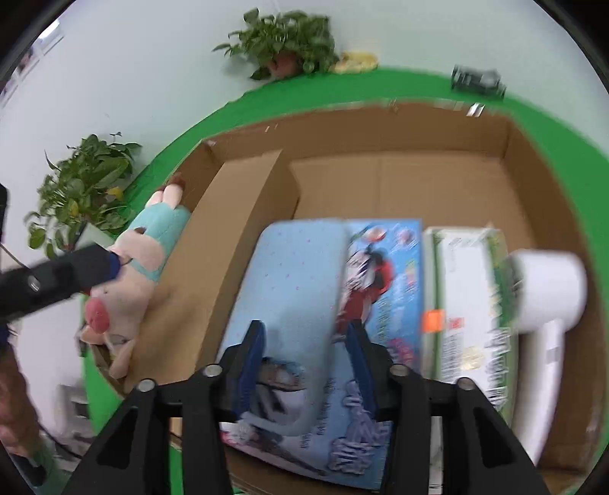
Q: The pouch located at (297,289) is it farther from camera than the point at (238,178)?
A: No.
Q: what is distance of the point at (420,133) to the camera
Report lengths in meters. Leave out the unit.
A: 0.220
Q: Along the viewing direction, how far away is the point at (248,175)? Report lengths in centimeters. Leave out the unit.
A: 20.4
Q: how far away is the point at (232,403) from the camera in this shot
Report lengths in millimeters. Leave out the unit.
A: 61
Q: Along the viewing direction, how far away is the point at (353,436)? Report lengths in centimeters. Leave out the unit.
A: 10.0
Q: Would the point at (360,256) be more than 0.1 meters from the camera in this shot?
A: Yes.
